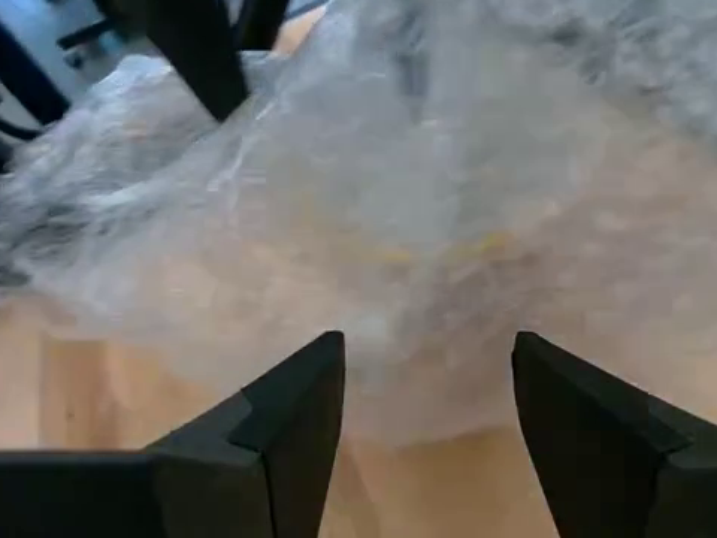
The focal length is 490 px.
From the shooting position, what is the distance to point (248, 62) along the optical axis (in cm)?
16.8

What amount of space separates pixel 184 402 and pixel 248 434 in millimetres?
195

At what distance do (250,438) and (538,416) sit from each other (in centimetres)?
5.4

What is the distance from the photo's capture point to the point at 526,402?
94 millimetres

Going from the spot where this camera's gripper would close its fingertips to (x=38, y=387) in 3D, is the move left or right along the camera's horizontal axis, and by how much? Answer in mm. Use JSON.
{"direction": "left", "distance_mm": 188}

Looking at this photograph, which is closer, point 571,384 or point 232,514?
point 232,514

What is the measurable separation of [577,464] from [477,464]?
0.124m

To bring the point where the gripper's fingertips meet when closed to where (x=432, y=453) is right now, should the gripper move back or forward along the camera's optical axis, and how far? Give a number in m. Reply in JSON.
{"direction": "forward", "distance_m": 0.088}

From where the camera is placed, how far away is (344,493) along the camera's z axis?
0.197m

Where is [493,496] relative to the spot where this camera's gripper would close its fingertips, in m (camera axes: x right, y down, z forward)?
(0.035, 0.067, 0.072)

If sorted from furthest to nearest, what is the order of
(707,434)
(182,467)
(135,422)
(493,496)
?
(135,422) → (493,496) → (707,434) → (182,467)

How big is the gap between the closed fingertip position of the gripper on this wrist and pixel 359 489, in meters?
0.113

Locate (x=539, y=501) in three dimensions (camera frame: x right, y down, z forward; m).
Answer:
(0.068, 0.087, 0.175)

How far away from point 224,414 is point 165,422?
19.1 cm

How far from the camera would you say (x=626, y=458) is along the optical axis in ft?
0.203

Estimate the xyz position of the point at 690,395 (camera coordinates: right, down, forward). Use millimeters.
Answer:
(129, 49, 178)

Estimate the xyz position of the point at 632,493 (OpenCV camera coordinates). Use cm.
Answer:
(3.6, 3.0, 6.1)

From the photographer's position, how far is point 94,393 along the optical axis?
0.257 m

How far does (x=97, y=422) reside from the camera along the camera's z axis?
0.809 ft

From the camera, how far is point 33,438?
0.818 ft

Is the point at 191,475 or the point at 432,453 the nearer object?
the point at 191,475

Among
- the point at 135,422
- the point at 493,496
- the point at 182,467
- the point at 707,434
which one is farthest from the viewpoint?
the point at 135,422

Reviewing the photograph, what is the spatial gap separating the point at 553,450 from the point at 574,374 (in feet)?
0.048

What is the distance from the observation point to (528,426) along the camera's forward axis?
0.309 ft

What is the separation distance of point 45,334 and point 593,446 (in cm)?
30.7

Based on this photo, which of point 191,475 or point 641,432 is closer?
point 191,475

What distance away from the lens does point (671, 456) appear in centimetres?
5.5
